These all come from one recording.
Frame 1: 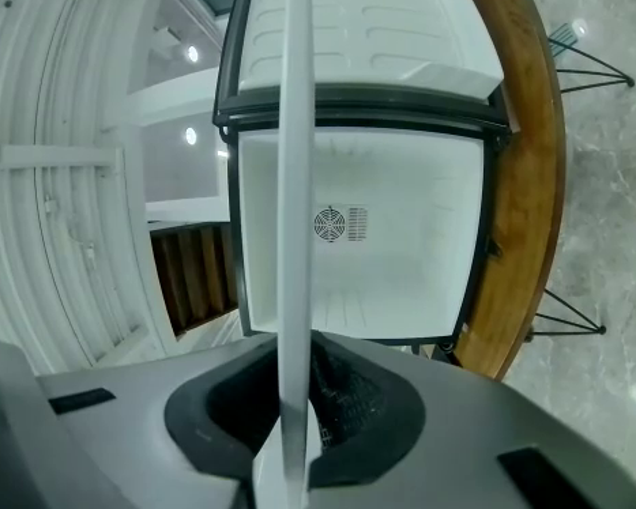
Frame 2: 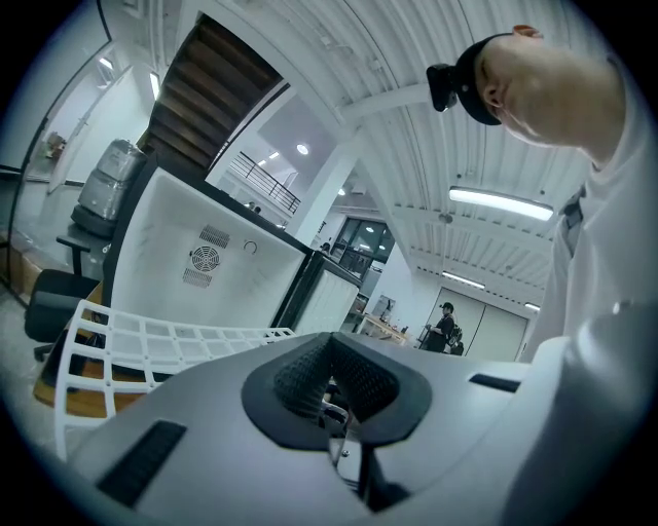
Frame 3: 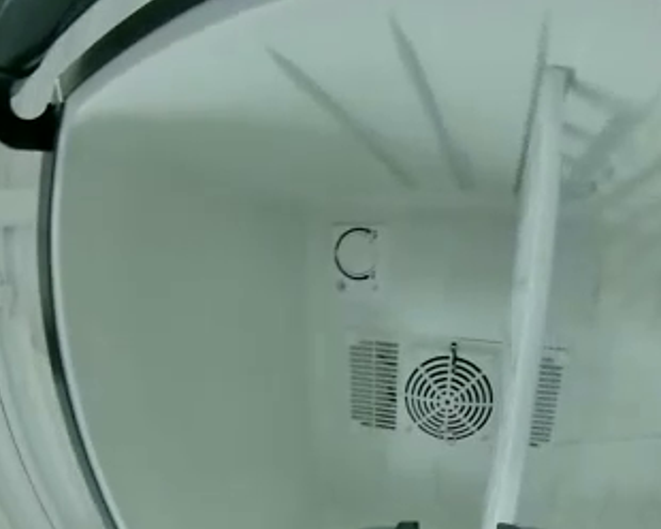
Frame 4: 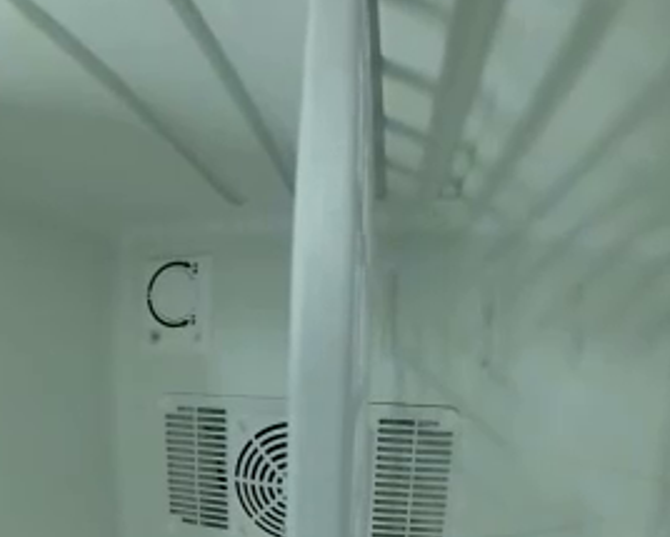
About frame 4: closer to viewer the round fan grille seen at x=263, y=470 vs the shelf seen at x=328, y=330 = shelf
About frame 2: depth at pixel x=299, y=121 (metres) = 2.115
